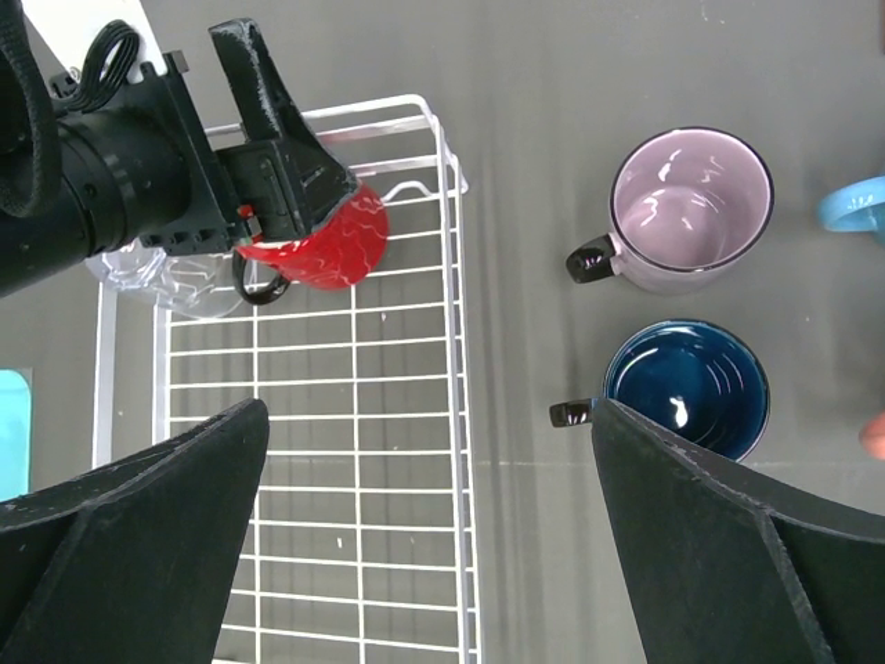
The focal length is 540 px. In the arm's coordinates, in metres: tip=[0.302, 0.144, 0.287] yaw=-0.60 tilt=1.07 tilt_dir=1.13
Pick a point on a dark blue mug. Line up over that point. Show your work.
Dark blue mug: at (687, 388)
Going straight down, the gripper lands at: (534, 426)
Offset right in the image: about 0.108 m
Offset up in the image: about 0.026 m
Image right, in the arm's axes = (cos(yaw), sin(yaw)) = (cos(-0.60), sin(-0.60)) = (0.825, -0.565)
Image up, in the arm's axes = (-sin(yaw), cos(yaw)) = (0.565, 0.825)
Move = offset right * image right + offset up * image up = 0.108 * (0.825, -0.565) + 0.026 * (0.565, 0.825) = (0.104, -0.040) m
Goal = tip + move = (0.302, 0.144) + (0.104, -0.040) = (0.406, 0.104) m
Distance to move = sqrt(0.104^2 + (-0.040)^2) = 0.111 m
Already lined up (within 0.02 m)? 0.111 >= 0.02, so no
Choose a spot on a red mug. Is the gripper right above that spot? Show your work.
Red mug: at (324, 248)
Going straight down, the gripper lands at: (534, 426)
Offset right in the image: about -0.116 m
Offset up in the image: about 0.110 m
Image right, in the arm's axes = (cos(yaw), sin(yaw)) = (cos(-0.60), sin(-0.60)) = (0.825, -0.565)
Image up, in the arm's axes = (-sin(yaw), cos(yaw)) = (0.565, 0.825)
Move = offset right * image right + offset up * image up = -0.116 * (0.825, -0.565) + 0.110 * (0.565, 0.825) = (-0.034, 0.156) m
Goal = tip + move = (0.302, 0.144) + (-0.034, 0.156) = (0.268, 0.300) m
Distance to move = sqrt((-0.034)^2 + 0.156^2) = 0.160 m
Lined up (within 0.02 m)? 0.160 >= 0.02, so no
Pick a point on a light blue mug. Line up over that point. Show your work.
Light blue mug: at (859, 206)
Going straight down, the gripper lands at: (534, 426)
Offset right in the image: about 0.191 m
Offset up in the image: about 0.117 m
Image right, in the arm's axes = (cos(yaw), sin(yaw)) = (cos(-0.60), sin(-0.60)) = (0.825, -0.565)
Image up, in the arm's axes = (-sin(yaw), cos(yaw)) = (0.565, 0.825)
Move = offset right * image right + offset up * image up = 0.191 * (0.825, -0.565) + 0.117 * (0.565, 0.825) = (0.224, -0.011) m
Goal = tip + move = (0.302, 0.144) + (0.224, -0.011) = (0.526, 0.133) m
Distance to move = sqrt(0.224^2 + (-0.011)^2) = 0.224 m
Already lined up (within 0.02 m)? 0.224 >= 0.02, so no
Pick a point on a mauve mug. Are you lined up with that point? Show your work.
Mauve mug: at (690, 206)
Going straight down, the gripper lands at: (534, 426)
Offset right in the image: about 0.120 m
Offset up in the image: about 0.159 m
Image right, in the arm's axes = (cos(yaw), sin(yaw)) = (cos(-0.60), sin(-0.60)) = (0.825, -0.565)
Image up, in the arm's axes = (-sin(yaw), cos(yaw)) = (0.565, 0.825)
Move = offset right * image right + offset up * image up = 0.120 * (0.825, -0.565) + 0.159 * (0.565, 0.825) = (0.189, 0.063) m
Goal = tip + move = (0.302, 0.144) + (0.189, 0.063) = (0.491, 0.207) m
Distance to move = sqrt(0.189^2 + 0.063^2) = 0.199 m
Lined up (within 0.02 m)? 0.199 >= 0.02, so no
